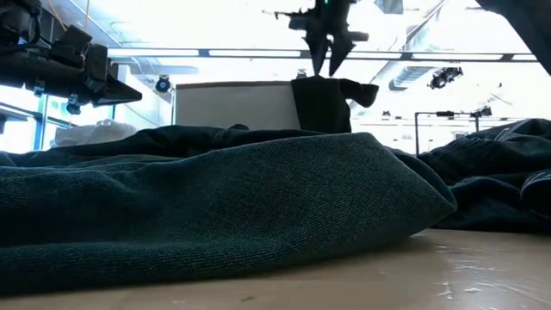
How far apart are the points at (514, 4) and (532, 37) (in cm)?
5.5
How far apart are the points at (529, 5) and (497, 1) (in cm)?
4.6
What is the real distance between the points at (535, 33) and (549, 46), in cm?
2.8
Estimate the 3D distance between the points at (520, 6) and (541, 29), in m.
0.045
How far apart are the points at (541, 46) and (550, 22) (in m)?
0.032
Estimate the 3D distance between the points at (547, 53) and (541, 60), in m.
0.017
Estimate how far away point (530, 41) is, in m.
0.421
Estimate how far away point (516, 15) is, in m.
0.420
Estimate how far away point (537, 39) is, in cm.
40.7
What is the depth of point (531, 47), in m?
0.425
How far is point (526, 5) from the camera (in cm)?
40.5
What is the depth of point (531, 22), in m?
0.402
